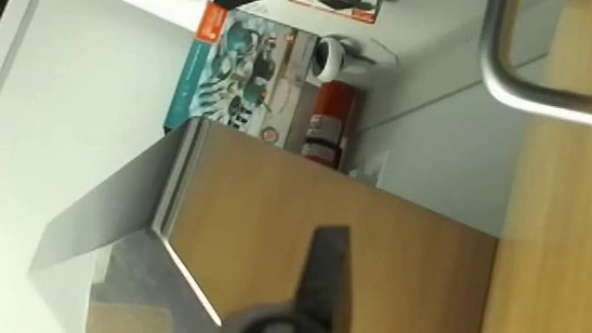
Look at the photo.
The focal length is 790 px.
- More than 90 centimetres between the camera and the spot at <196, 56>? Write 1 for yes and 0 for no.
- 1
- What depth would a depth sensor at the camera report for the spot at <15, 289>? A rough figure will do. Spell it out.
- One hundred seventy-two centimetres.
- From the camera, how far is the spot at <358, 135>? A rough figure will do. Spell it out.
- One hundred eighty-four centimetres.
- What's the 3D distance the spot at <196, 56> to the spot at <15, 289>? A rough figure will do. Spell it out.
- Sixty centimetres.
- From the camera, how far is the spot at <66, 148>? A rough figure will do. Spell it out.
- One hundred eighty centimetres.
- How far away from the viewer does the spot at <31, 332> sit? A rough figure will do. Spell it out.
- One hundred seventy-two centimetres.
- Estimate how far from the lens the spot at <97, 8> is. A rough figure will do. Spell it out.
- One hundred eighty-eight centimetres.
